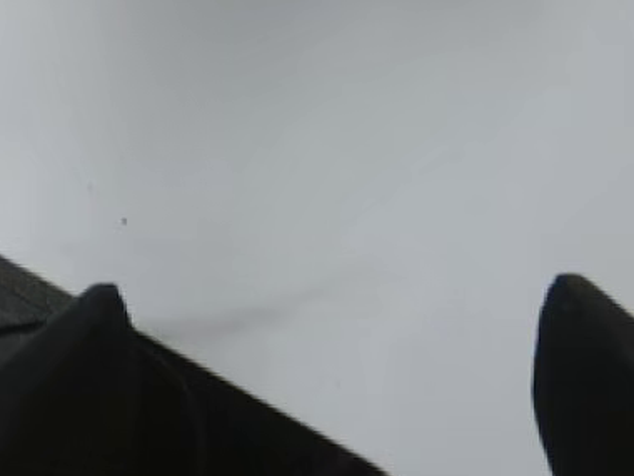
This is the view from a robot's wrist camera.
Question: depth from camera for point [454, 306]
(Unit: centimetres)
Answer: approx. 20.1 cm

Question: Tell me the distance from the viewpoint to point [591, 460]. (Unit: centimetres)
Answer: approx. 10.1 cm

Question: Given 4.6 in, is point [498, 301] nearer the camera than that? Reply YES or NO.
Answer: NO

